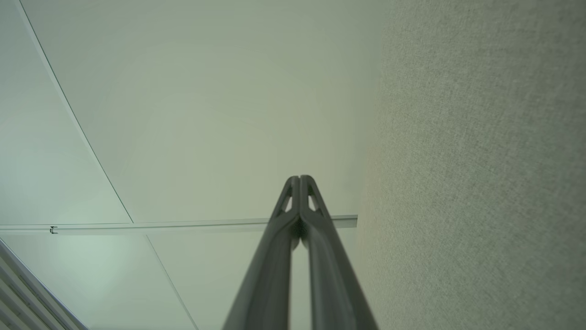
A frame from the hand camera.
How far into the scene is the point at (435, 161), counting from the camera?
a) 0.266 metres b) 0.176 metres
b
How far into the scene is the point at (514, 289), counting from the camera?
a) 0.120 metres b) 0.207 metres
a
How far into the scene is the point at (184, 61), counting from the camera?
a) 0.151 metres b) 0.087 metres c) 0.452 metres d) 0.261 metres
c
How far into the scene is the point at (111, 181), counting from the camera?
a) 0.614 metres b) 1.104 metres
a
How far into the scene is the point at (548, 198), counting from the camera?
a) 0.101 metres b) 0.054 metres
a
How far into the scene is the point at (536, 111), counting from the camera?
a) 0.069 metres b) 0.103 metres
b
